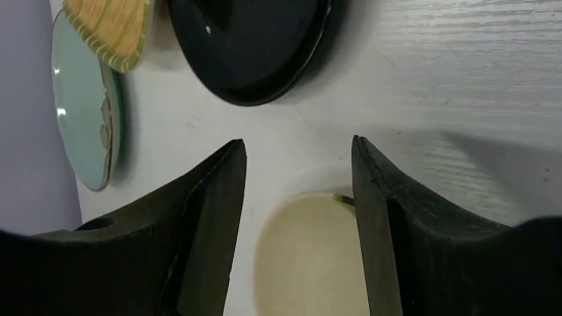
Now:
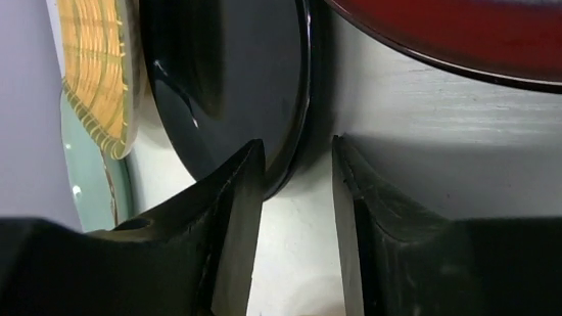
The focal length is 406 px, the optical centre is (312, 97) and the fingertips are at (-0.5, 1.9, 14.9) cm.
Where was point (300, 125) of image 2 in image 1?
[315, 41]
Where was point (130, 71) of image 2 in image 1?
out of view
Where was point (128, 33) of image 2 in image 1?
out of view
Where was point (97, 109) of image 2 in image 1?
[103, 31]
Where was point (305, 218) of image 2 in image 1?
[307, 119]
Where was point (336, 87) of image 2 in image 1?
[350, 5]
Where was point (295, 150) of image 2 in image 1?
[304, 67]
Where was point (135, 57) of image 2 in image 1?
out of view
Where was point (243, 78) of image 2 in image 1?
out of view
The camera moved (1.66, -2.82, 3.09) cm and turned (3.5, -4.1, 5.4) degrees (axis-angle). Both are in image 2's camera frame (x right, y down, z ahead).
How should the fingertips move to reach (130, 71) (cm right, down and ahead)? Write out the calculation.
Match in image 1: out of view, so can't triangulate
Depth by eye ≈ 23.3 cm
Right of the camera ≈ -10.6 cm
Down from the camera ≈ -1.5 cm
Offset = (right, down, depth) - fingertips = (-10.6, -1.5, 23.3) - (-0.5, 1.9, 14.9) = (-10.1, -3.4, 8.4) cm
Between the fingers? no
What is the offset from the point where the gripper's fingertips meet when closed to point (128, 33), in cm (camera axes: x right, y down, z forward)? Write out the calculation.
Match in image 1: out of view, so can't triangulate
Depth by eye ≈ 22.9 cm
Right of the camera = (x - centre x) · depth / focal length = (128 - 312) · 22.9 / 406 = -10.4 cm
Down from the camera = (y - centre y) · depth / focal length = (33 - 97) · 22.9 / 406 = -3.6 cm
Offset = (right, down, depth) - fingertips = (-10.4, -3.6, 22.9) - (-0.5, 1.9, 14.9) = (-9.9, -5.5, 8.0) cm
Between the fingers? no
